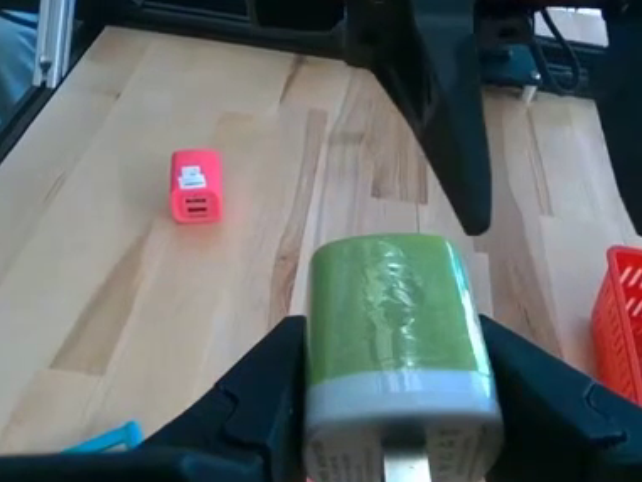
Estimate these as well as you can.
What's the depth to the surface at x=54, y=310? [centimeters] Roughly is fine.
33

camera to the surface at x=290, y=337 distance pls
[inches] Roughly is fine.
4

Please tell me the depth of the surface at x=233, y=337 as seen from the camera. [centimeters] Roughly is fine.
33

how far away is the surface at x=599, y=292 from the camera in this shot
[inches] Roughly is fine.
15

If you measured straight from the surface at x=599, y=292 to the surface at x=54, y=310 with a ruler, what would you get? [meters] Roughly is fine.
0.36

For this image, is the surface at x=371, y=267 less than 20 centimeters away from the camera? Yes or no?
Yes

